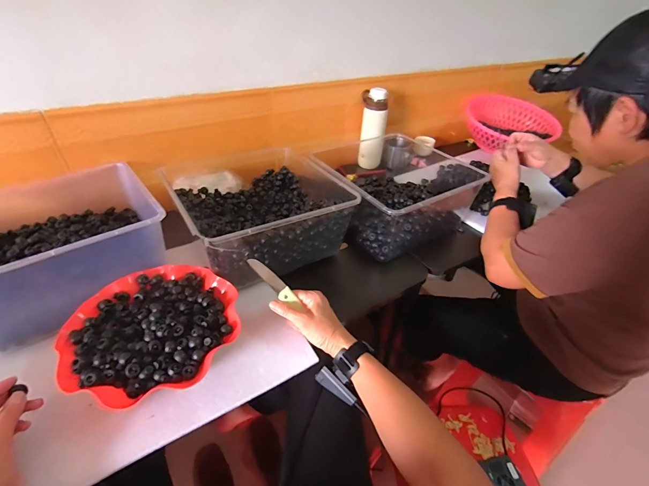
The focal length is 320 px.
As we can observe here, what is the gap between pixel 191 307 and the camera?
1.581ft

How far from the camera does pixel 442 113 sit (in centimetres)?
115.8

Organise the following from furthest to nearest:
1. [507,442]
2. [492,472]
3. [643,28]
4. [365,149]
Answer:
[365,149] → [507,442] → [492,472] → [643,28]

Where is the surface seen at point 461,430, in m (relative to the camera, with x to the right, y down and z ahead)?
(0.311, 0.425, 0.732)

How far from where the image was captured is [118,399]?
373mm

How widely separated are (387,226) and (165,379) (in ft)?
1.606

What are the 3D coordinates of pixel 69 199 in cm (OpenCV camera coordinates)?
(-53.1, -9.1, 67.4)

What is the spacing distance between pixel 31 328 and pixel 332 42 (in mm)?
1095

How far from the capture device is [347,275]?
0.726m

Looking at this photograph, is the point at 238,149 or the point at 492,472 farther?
the point at 238,149

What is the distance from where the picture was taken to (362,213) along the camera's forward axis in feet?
2.383

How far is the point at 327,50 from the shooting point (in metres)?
1.085

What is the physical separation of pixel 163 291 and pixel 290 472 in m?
0.336

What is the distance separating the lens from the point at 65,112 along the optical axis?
23.53 inches

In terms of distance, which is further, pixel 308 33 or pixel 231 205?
pixel 308 33

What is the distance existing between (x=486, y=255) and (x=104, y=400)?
0.699 meters

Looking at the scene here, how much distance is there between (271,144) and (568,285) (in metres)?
0.737

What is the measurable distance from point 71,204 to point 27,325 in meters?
0.304

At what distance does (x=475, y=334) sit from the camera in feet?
2.901

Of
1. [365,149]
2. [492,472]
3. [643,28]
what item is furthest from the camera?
[365,149]

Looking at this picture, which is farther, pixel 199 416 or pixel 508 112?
pixel 508 112

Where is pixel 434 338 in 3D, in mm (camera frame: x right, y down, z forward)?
(339, 292, 989)

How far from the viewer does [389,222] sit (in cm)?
69.8
